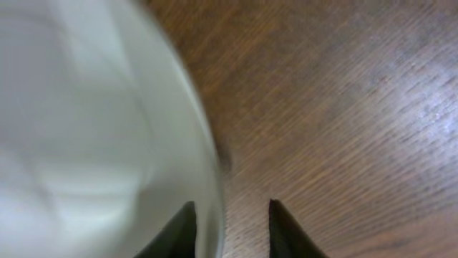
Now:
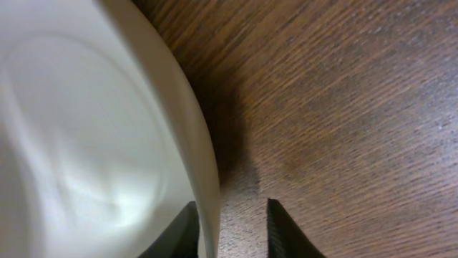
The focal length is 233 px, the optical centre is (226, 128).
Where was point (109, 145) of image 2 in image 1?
[23, 140]
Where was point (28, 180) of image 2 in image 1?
out of view
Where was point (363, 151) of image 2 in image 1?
[242, 100]
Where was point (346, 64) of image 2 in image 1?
[208, 27]
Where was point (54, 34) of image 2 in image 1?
out of view
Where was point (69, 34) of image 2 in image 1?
out of view
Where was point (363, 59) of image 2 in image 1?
[219, 21]
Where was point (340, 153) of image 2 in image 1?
[226, 105]
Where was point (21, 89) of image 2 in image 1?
out of view
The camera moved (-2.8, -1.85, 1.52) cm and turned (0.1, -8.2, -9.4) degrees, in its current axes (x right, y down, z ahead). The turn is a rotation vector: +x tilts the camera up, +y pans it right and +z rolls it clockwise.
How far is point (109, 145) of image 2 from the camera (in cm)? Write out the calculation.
Match in image 1: (23, 140)
Lens distortion: small
With the camera's turn undone = (23, 140) rotated by (-0.1, 8.2, 9.4) degrees = (76, 112)
Parallax in x = 76 - 109 = -33 px
Pixels from centre = 76 - 226 = -150 px
Depth = (focal length * move right - pixels from centre * move ahead) / parallax = (233 * (-2.8) - (-150) * 1.52) / (-33) = (-652.4 - (-228)) / (-33) = -424.4 / (-33) = 12.9 cm
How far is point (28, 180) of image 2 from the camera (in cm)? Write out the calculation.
Match in image 1: out of view, so can't triangulate
Depth ~ 15.7 cm
